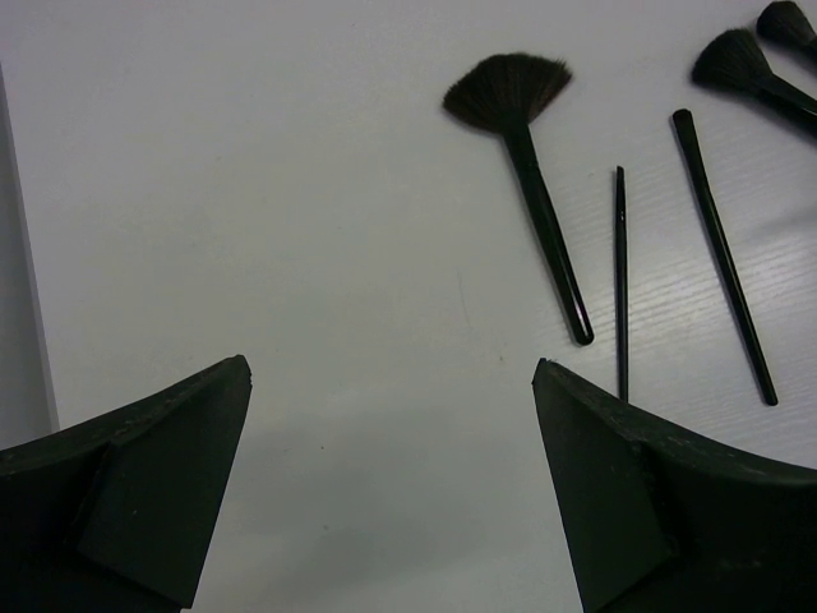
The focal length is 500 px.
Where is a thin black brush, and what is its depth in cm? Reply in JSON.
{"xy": [684, 127], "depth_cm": 29.5}
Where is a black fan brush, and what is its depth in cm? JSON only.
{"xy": [733, 64], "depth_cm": 28.9}
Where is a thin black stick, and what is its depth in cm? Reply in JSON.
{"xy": [622, 331], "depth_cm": 28.7}
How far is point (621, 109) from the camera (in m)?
0.305
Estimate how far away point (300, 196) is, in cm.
33.5
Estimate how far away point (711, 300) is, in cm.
28.3
